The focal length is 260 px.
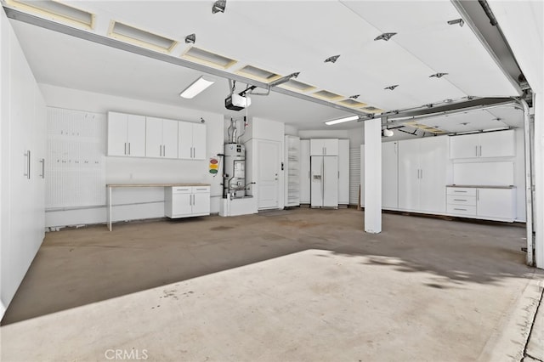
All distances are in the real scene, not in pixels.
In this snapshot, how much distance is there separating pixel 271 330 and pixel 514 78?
181 inches

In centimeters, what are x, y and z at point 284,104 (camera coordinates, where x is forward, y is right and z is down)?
(670, 31, -195)

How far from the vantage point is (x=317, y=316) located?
2166 mm

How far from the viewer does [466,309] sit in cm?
229

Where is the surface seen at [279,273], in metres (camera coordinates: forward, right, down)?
(3.16, 0.09, 1.10)

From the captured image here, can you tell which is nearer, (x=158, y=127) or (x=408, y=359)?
(x=408, y=359)

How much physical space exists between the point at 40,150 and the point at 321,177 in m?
7.83

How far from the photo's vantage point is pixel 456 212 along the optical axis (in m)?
7.12

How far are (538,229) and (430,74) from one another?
8.27 feet

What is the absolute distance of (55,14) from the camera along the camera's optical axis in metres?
2.34

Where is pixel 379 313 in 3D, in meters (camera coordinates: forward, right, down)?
(2.21, 0.90, 1.11)

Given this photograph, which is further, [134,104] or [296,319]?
[134,104]

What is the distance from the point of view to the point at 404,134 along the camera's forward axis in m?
9.03

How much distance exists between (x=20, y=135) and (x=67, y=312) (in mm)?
1770

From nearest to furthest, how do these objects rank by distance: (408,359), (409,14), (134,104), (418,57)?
(408,359) → (409,14) → (418,57) → (134,104)

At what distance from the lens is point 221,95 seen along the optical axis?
6.02 meters

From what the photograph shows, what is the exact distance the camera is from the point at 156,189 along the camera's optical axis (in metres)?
6.77

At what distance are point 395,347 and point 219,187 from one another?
6617 millimetres

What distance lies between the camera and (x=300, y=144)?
984 centimetres

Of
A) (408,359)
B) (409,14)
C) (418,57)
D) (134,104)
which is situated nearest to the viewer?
(408,359)

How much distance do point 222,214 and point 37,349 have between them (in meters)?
5.89

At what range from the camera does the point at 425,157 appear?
779 cm

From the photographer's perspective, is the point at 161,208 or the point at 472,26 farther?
the point at 161,208
